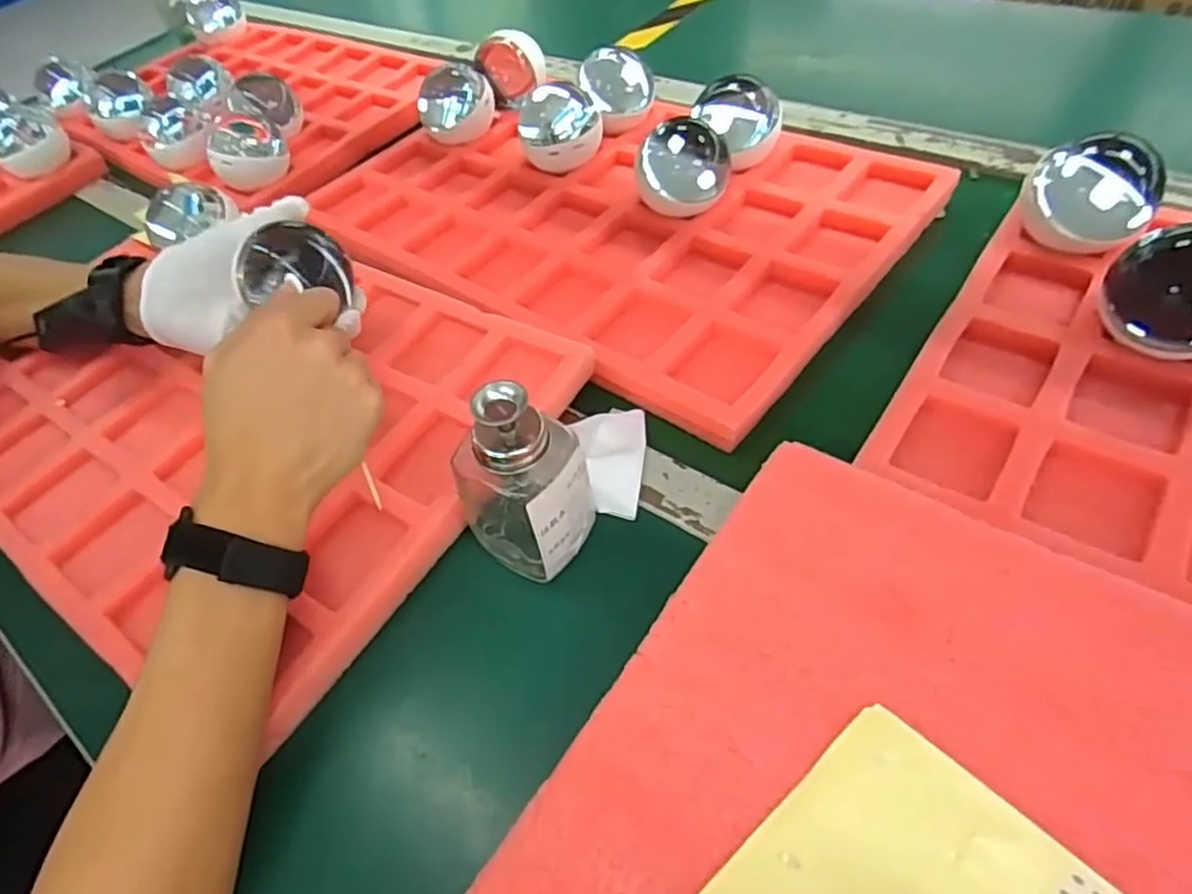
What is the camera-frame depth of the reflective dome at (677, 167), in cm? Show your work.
Edges: (683, 115), (683, 218)
True span parallel to the image plane ~ 8.4 cm
Span in pixels = 218 - 115 = 103 px
Focal length ~ 710 px
Depth = focal length * true span / span in pixels = 710 * 8.4 / 103 = 57.9 cm
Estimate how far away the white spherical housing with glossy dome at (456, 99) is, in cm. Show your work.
Edges: (456, 62), (456, 145)
True span parallel to the image plane ~ 8.4 cm
Span in pixels = 145 - 62 = 83 px
Depth = focal length * true span / span in pixels = 710 * 8.4 / 83 = 71.9 cm
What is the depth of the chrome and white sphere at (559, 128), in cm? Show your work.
Edges: (559, 81), (559, 174)
True span parallel to the image plane ~ 8.5 cm
Span in pixels = 174 - 81 = 93 px
Depth = focal length * true span / span in pixels = 710 * 8.5 / 93 = 64.9 cm
